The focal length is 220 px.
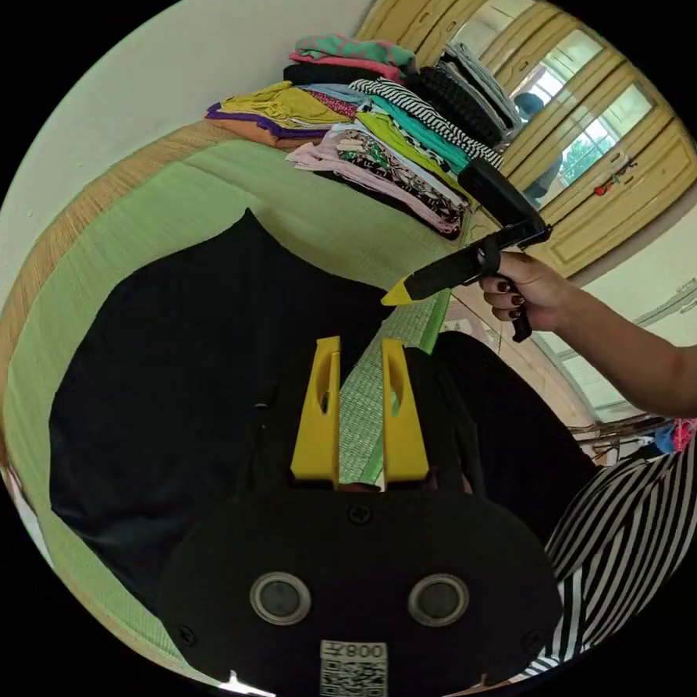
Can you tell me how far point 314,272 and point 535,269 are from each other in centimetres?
30.5

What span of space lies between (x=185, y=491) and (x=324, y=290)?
34.4 cm

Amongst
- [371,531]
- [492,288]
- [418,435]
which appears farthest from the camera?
[492,288]

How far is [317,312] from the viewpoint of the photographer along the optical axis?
324 mm

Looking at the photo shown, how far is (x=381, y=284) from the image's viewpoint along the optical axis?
1.303ft

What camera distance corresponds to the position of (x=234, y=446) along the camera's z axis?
0.755 feet

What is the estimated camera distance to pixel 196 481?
0.199 m

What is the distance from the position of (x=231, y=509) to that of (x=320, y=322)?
0.939ft

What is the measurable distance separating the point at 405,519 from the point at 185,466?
0.928 ft

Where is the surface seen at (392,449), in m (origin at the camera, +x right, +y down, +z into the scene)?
(0.015, 0.034, 0.068)

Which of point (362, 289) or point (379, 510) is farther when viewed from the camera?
point (362, 289)

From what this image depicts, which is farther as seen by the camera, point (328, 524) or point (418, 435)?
point (418, 435)

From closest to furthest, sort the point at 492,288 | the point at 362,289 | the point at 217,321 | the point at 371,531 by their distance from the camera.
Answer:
the point at 371,531, the point at 492,288, the point at 217,321, the point at 362,289

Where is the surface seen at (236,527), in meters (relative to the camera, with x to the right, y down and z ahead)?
(-0.030, 0.047, 0.042)

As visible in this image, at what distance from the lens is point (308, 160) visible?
42.8cm

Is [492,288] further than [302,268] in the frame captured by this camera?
No

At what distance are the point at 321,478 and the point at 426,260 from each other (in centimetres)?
51.0

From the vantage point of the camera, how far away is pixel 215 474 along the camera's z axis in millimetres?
211

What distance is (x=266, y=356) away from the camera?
0.278m

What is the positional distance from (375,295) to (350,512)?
1.136ft

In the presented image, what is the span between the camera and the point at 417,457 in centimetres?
6.5

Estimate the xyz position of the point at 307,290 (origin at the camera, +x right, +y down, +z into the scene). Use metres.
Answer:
(-0.063, -0.089, 0.331)

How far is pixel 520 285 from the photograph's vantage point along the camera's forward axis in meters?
0.164
